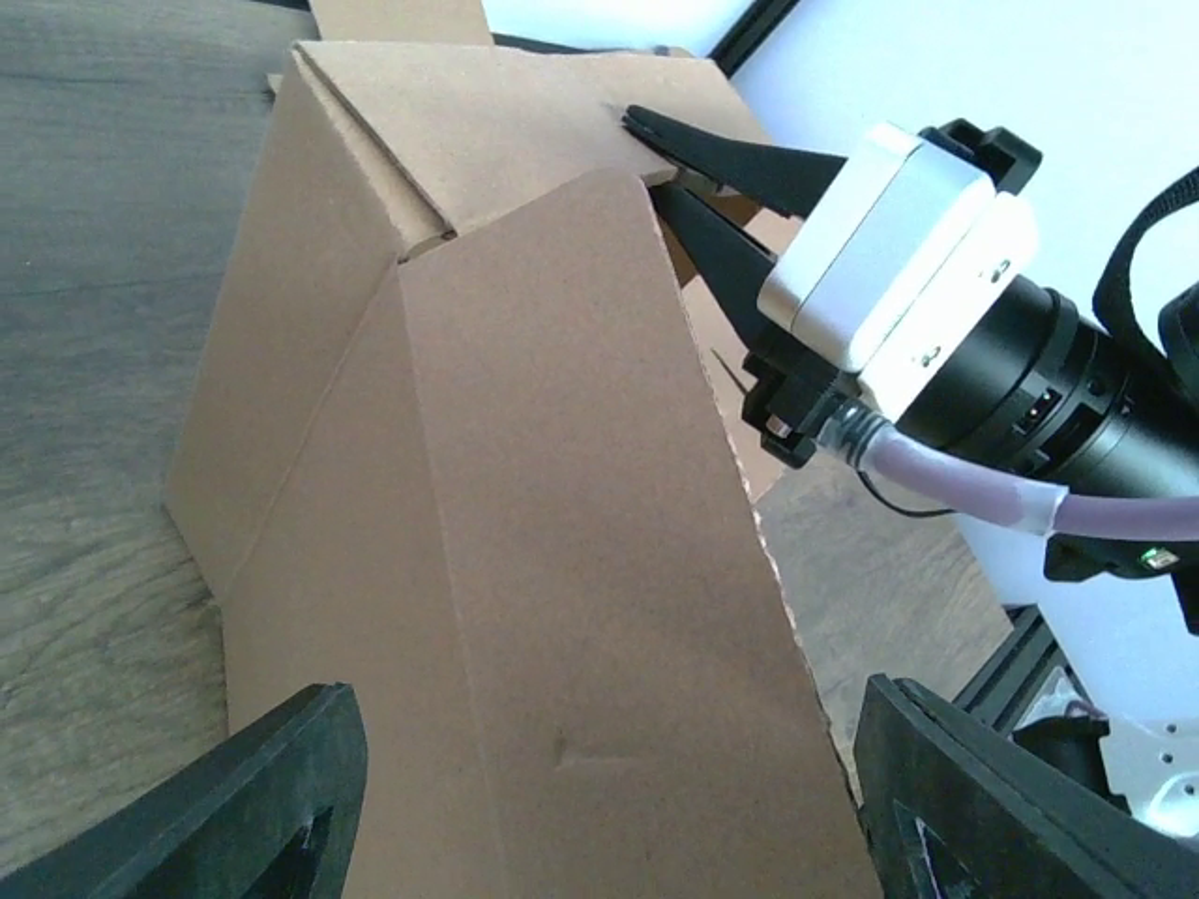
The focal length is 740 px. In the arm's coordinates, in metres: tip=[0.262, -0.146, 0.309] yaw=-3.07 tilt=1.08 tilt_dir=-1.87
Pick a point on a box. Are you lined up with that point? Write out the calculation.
Box: at (456, 486)
Where the gripper would land, going straight down: (223, 835)
Error right in the picture ≈ -0.005 m (as if seen from straight overhead; perspective puts the point's pixel right of the landing spot)
Error up in the picture ≈ 0.056 m
Picture right, in the arm's axes = (cos(yaw), sin(yaw)) = (cos(-3.07), sin(-3.07)) = (-0.997, -0.072)
Picture up, in the arm's axes = (-sin(yaw), cos(yaw)) = (0.072, -0.997)
Move = error right × picture right + error up × picture up = -0.005 × (-0.997, -0.072) + 0.056 × (0.072, -0.997) = (0.009, -0.055) m
Target = tip + move = (0.262, -0.146) + (0.009, -0.055) = (0.271, -0.201) m
Distance to move = √(0.009² + (-0.055)²) = 0.056 m
Lined up (within 0.02 m)? 0.056 ≥ 0.02, so no
